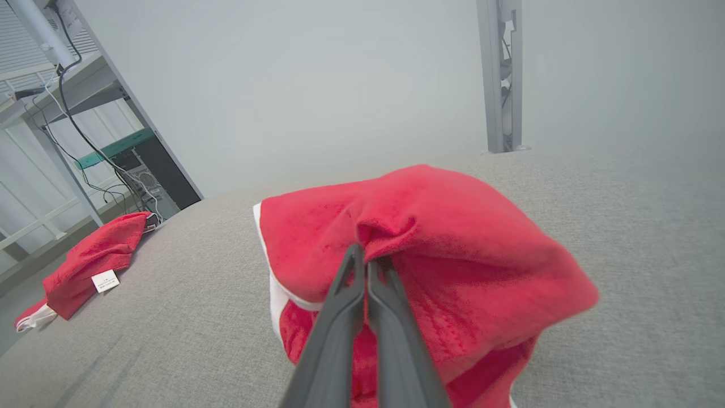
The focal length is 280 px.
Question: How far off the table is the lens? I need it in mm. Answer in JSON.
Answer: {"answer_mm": 158}

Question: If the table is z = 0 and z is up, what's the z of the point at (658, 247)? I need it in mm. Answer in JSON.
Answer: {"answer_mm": 0}

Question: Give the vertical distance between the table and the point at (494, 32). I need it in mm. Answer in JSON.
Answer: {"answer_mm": 109}

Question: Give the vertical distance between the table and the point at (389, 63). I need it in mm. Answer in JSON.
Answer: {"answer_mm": 110}

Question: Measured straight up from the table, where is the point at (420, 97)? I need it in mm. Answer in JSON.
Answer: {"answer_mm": 27}

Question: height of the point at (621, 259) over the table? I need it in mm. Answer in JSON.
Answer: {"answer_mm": 0}

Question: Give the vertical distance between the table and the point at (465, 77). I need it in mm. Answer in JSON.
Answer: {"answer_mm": 43}

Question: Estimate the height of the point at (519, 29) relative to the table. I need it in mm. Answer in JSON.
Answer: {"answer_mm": 102}

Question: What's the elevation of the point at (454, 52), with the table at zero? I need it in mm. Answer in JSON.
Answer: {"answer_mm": 95}

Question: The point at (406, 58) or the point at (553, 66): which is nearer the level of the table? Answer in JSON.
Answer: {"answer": "point at (553, 66)"}

